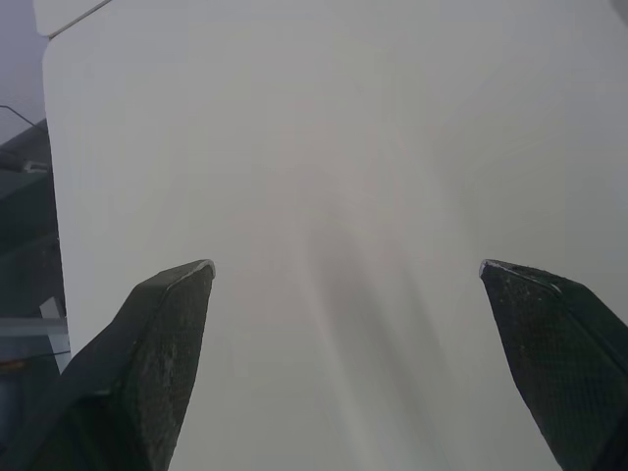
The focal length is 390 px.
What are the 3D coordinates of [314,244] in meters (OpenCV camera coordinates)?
(-0.001, 0.004, 0.176)

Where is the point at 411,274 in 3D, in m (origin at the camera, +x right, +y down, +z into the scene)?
(0.040, 0.016, 0.159)

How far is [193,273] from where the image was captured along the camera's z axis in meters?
0.084

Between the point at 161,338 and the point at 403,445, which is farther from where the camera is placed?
the point at 403,445

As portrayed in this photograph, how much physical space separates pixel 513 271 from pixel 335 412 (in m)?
0.101

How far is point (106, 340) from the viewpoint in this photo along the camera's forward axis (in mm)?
60

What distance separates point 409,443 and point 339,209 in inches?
3.88

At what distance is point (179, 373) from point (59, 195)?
21.8 cm

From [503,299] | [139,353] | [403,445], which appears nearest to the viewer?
[139,353]

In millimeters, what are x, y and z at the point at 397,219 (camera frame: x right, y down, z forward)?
(35, -7, 166)

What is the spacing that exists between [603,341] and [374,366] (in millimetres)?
105

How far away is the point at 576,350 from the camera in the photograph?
0.065 metres

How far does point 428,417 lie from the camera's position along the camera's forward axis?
0.144 meters

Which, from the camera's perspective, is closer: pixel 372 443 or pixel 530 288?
pixel 530 288

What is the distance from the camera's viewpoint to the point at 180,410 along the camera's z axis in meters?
0.073

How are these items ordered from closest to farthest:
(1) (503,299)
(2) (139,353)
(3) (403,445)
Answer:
(2) (139,353), (1) (503,299), (3) (403,445)

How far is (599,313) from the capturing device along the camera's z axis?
6.6 cm

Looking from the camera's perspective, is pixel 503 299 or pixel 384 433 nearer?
pixel 503 299

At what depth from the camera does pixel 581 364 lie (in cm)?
6.4

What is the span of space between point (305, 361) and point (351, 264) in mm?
46

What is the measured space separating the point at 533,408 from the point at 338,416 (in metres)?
0.093

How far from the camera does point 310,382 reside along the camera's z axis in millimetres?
161

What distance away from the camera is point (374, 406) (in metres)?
0.152
